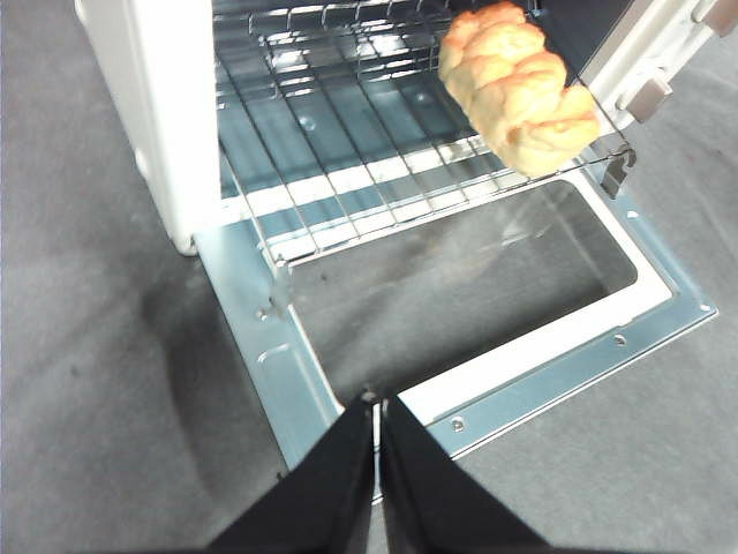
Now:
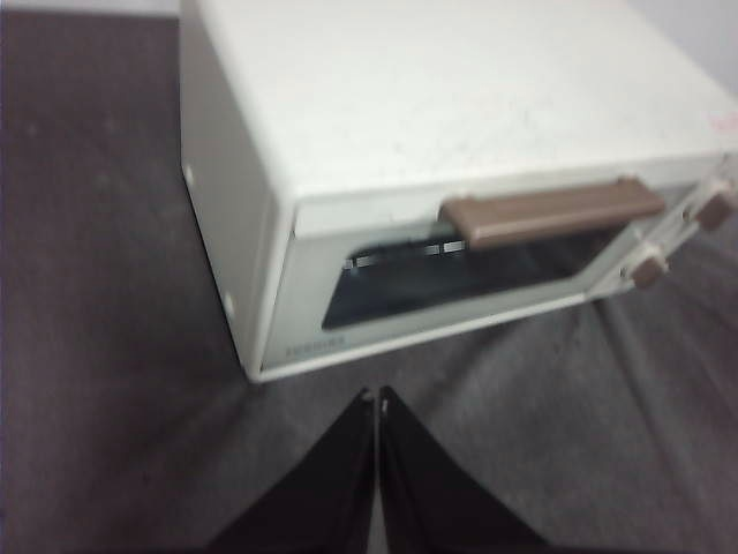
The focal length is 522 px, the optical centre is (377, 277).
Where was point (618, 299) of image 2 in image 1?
[613, 143]
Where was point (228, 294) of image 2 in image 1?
[139, 151]
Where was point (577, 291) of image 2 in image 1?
hidden
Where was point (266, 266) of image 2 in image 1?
[147, 78]
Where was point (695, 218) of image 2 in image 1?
[706, 20]
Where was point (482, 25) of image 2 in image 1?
out of view
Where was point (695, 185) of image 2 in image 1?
out of view
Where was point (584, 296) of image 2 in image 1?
hidden
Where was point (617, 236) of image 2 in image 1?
[613, 50]
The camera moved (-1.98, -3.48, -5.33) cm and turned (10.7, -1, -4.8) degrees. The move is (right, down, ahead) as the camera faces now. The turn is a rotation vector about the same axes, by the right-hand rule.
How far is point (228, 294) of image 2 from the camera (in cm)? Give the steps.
In image 1: (139, 151)
Lens distortion: small
Without the rotation = (139, 151) rotated by (-10.7, 1, 4.8) degrees = (164, 233)
Parallax in x = 164 - 228 = -64 px
Pixels from centre = 164 - 377 = -213 px
Depth = (focal length * move right - pixels from centre * move ahead) / parallax = (522 * (-1.98) - (-213) * (-5.33)) / (-64) = (-1033.56 - 1135.29) / (-64) = -2168.85 / (-64) = 33.9 cm
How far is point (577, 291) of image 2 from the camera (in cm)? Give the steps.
In image 1: hidden, so can't triangulate
Depth ≈ 46.6 cm
